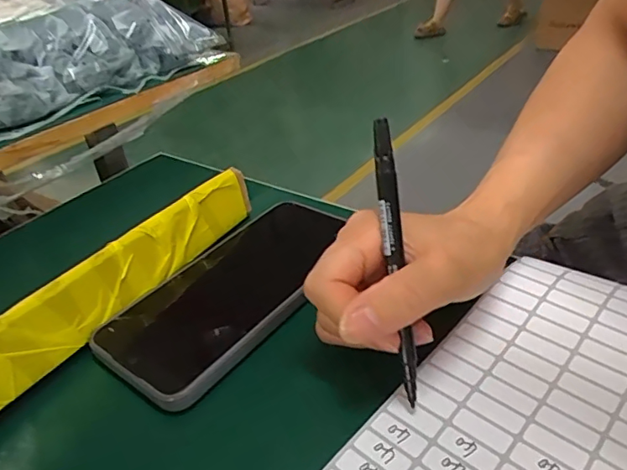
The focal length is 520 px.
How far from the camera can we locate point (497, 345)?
0.263 meters

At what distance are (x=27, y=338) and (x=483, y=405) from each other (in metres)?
0.213

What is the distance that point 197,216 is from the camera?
33.4cm

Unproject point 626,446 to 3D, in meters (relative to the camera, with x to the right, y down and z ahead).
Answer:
(0.130, 0.087, 0.212)

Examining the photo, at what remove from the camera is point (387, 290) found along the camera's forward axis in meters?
0.218

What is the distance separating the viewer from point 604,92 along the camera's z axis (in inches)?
12.20

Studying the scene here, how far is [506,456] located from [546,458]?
16 millimetres

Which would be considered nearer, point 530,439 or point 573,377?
point 530,439

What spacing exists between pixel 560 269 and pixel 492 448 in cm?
12.9

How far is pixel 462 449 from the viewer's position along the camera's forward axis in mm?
218

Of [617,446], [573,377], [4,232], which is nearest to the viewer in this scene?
[617,446]

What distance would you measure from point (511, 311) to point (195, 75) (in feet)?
1.154

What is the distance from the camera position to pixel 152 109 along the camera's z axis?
452mm

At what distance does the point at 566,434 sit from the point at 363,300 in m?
0.105

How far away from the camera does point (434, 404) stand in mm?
237

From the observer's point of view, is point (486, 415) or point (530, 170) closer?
point (486, 415)

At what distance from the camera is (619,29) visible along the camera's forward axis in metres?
0.316

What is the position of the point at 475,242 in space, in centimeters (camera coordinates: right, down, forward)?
(7.8, 0.4, 24.9)

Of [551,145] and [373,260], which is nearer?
[373,260]

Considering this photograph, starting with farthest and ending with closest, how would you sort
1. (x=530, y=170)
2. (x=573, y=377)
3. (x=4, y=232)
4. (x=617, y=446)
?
(x=4, y=232), (x=530, y=170), (x=573, y=377), (x=617, y=446)

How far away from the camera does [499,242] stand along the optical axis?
26.4cm

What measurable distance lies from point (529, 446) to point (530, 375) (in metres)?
0.040

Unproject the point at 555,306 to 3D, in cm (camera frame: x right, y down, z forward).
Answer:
(13.0, 3.9, 27.5)
